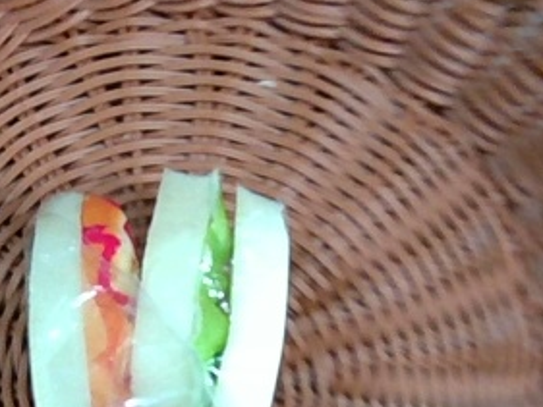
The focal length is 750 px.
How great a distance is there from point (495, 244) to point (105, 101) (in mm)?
122

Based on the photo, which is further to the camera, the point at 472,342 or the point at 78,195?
the point at 472,342

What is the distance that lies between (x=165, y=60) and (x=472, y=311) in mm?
117

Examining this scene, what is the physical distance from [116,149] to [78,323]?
8.0 centimetres

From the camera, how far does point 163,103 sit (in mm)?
219

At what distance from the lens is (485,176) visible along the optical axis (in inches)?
8.92

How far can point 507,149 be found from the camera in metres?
0.22

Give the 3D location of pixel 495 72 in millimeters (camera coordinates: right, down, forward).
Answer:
(58, -34, 205)

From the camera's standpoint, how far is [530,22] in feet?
0.62

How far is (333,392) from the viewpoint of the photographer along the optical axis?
0.737 feet

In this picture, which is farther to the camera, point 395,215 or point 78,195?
point 395,215

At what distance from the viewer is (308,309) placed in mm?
222

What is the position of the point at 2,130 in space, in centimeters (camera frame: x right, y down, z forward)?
(-7.8, -2.1, 21.6)

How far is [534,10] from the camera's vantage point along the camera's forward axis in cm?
18.7

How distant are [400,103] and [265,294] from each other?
0.291 ft

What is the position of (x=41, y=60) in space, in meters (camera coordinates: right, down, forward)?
(-0.067, -0.041, 0.218)

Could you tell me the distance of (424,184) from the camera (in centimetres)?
22.3

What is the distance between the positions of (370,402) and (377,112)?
8.6 cm

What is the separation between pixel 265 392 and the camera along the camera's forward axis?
5.94 inches

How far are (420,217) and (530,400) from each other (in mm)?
66
